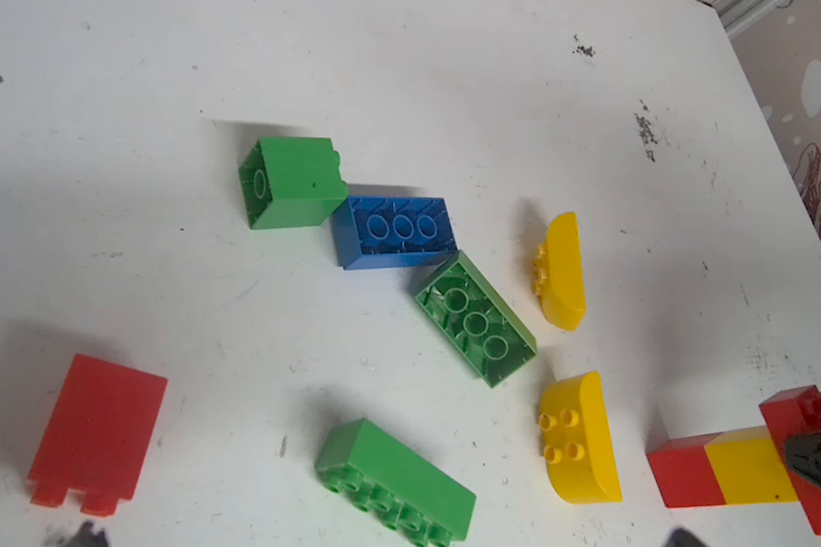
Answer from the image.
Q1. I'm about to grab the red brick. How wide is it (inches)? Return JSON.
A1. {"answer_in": 1.2}

